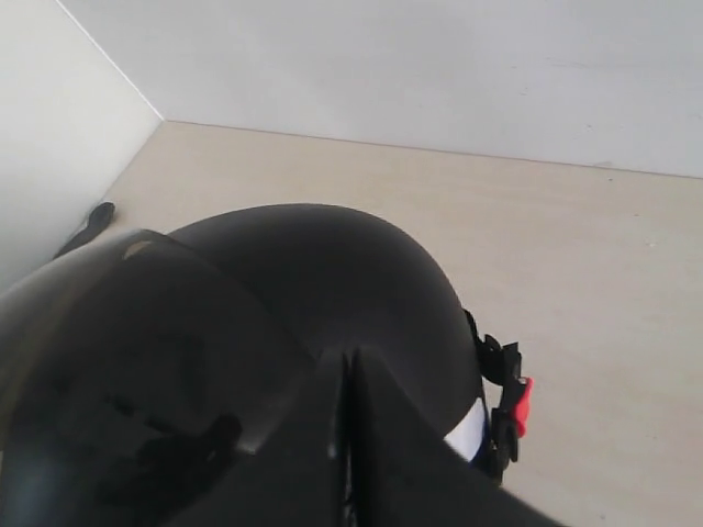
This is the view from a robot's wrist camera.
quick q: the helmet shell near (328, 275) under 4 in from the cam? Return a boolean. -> false
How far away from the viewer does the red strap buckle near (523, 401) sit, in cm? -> 28.5 cm
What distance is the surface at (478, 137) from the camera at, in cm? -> 69.8 cm
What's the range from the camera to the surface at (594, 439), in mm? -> 484 mm
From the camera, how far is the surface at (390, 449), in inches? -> 3.0 in
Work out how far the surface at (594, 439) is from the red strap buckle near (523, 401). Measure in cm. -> 25.3 cm
